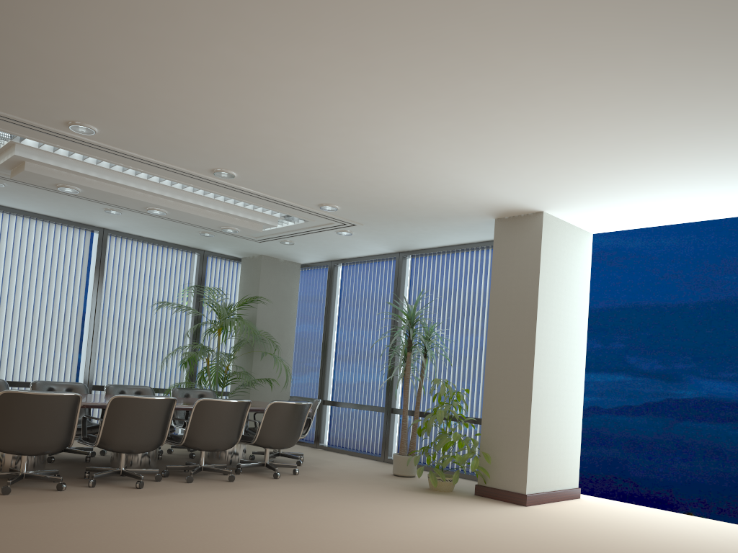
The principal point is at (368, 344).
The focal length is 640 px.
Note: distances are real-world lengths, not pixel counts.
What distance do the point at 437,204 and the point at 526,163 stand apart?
1489 mm

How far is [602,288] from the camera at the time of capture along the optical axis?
102 feet

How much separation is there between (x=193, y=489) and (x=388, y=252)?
15.5ft

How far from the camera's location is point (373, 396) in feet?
31.4

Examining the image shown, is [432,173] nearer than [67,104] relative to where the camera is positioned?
No

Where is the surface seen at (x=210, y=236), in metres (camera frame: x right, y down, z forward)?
(-2.25, -1.53, 9.03)

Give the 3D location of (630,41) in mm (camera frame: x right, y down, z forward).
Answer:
(1381, -1601, 3359)

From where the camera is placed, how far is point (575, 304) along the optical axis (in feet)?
23.3

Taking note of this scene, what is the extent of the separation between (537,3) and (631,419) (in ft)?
98.4

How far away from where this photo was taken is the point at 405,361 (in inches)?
317

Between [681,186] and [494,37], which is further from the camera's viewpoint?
[681,186]

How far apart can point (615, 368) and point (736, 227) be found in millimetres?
8345

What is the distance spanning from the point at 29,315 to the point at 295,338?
4145 millimetres

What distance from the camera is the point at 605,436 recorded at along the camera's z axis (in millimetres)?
30534

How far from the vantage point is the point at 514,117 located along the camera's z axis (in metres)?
4.39

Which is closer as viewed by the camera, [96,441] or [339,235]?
[96,441]

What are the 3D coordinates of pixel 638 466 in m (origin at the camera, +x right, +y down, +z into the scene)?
(12.71, 5.79, 29.93)

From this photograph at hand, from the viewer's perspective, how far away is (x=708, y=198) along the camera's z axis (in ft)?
19.0

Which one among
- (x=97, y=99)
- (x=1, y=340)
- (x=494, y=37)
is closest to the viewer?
(x=494, y=37)

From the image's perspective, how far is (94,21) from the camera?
3.57m

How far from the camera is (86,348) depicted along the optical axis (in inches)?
355

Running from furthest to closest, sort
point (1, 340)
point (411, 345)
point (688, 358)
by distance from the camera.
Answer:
point (688, 358) > point (1, 340) > point (411, 345)

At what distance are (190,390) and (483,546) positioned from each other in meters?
5.19
